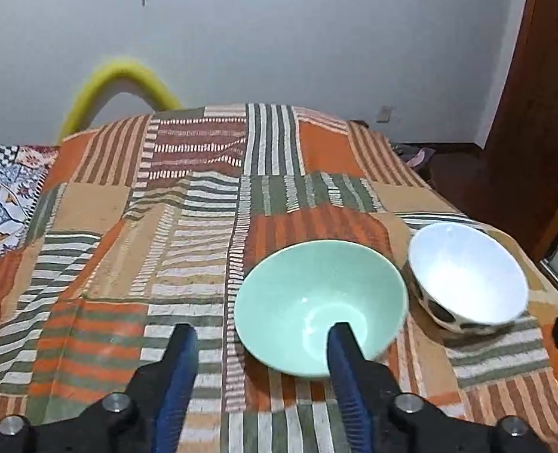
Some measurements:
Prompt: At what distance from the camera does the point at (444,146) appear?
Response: 2.084 m.

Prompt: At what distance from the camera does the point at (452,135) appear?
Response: 2.060 m.

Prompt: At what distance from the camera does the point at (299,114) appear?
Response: 0.743 m.

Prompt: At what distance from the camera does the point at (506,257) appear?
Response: 0.359 m.

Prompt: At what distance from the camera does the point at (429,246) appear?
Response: 0.381 m.

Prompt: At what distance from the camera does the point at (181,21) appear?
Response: 1.181 m.

